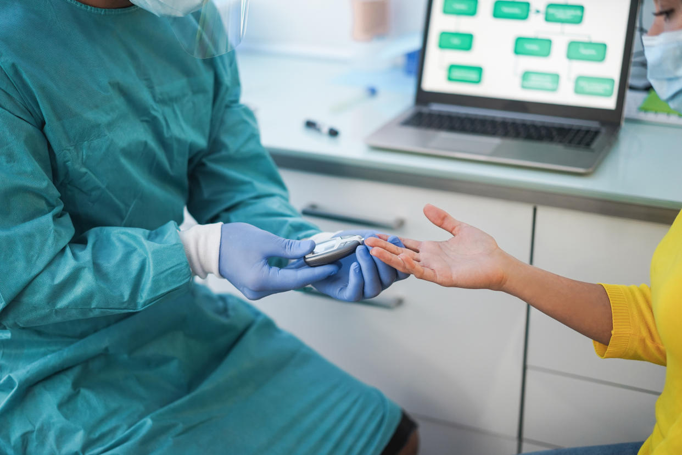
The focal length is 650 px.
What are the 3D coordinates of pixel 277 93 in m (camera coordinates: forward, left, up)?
(1.65, 0.16, 0.34)

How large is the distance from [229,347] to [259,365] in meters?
0.07

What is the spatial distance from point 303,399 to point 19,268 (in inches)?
19.7

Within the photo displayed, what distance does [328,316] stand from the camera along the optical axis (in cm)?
146

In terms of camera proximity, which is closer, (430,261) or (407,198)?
(430,261)

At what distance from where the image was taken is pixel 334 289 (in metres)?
0.98

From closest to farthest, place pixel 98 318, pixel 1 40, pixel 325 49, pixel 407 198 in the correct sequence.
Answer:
1. pixel 1 40
2. pixel 98 318
3. pixel 407 198
4. pixel 325 49

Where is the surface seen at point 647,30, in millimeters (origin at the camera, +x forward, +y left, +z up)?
(1234, -582, 373)

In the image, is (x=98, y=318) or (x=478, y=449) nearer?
(x=98, y=318)

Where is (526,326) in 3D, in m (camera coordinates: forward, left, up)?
(1.27, -0.36, -0.19)

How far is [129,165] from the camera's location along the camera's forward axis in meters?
0.98

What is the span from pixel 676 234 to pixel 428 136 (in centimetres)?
56

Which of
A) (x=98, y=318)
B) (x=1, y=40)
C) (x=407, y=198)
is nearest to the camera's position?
(x=1, y=40)

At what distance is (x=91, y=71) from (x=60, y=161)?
14 cm

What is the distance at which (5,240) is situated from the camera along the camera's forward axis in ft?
2.67

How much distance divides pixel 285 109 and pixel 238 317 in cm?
56

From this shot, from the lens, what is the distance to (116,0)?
3.15ft

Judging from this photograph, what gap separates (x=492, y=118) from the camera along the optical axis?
4.53ft

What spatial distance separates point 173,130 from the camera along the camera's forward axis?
1.04m

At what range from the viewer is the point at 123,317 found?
41.1 inches

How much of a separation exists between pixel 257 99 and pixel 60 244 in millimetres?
838

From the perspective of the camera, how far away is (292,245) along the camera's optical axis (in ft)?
3.07

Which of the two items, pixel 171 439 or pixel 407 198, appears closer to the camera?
pixel 171 439
